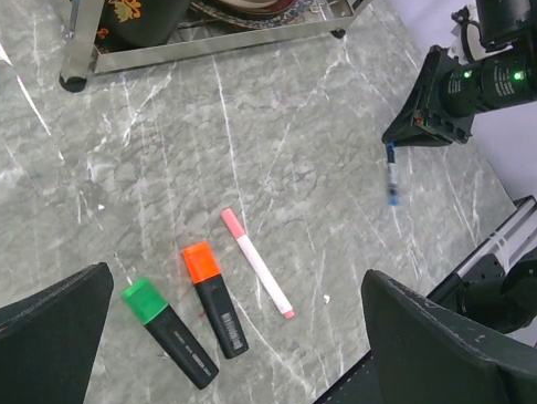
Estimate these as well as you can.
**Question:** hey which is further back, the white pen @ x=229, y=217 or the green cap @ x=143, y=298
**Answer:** The white pen.

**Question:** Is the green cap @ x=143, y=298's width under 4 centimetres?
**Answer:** Yes.

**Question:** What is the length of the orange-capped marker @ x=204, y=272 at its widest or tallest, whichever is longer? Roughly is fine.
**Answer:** Approx. 10 centimetres.

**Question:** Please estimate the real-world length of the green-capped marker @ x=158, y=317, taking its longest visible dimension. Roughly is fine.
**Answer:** Approx. 10 centimetres.

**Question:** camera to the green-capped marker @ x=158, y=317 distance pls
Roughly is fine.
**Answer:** Approx. 35 centimetres.

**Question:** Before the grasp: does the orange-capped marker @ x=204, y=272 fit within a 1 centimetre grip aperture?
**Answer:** No.

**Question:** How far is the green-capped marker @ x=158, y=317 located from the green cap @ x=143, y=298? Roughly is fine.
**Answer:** Approx. 2 centimetres.

